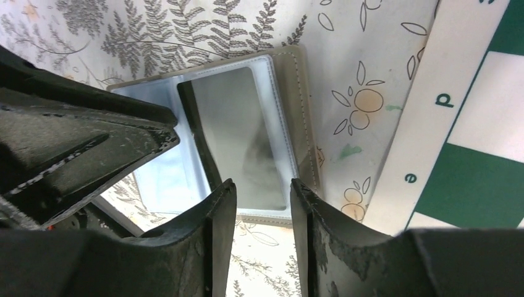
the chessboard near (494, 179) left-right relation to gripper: right
